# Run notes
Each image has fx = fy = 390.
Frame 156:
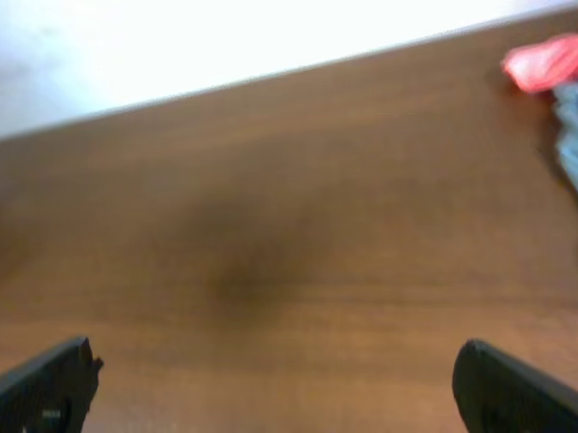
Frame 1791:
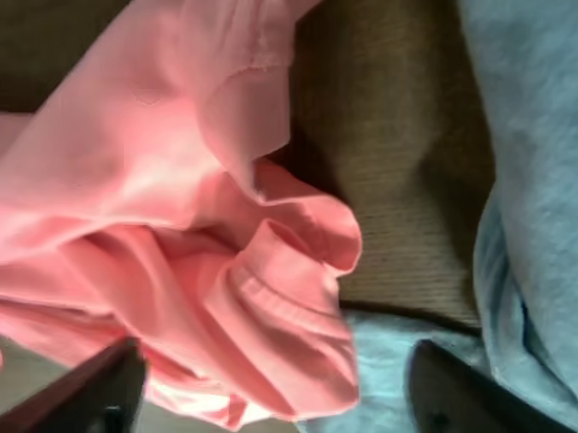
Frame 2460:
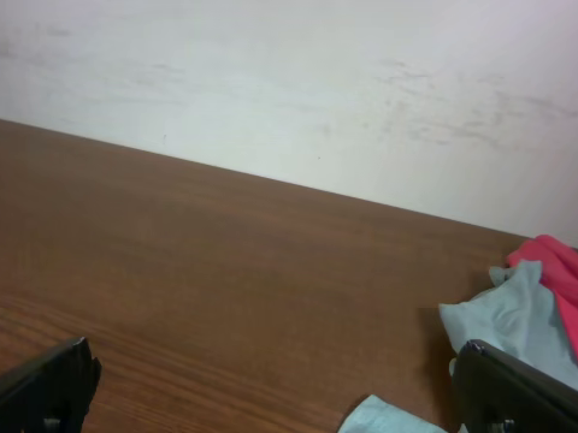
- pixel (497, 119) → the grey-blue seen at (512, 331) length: 32.0 centimetres
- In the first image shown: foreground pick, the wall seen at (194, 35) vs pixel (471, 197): pixel (471, 197)
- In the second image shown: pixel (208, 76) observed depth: 10.2 centimetres
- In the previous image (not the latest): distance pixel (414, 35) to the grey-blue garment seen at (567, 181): 5.7 centimetres
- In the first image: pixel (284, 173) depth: 52.5 centimetres
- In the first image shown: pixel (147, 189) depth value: 59.4 centimetres
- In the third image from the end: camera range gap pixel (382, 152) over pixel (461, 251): 9.9 centimetres
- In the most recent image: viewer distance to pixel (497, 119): 54.4 centimetres
